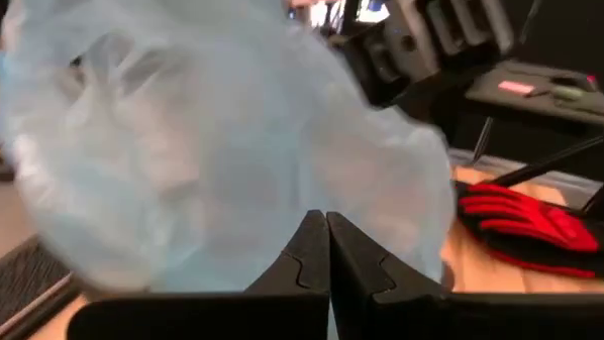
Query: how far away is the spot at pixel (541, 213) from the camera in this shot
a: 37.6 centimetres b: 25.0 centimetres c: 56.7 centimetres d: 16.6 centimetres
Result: c
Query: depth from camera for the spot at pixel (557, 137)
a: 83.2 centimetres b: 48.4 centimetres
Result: a
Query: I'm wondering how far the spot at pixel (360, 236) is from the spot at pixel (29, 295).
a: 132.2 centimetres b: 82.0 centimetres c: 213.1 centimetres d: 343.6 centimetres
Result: b
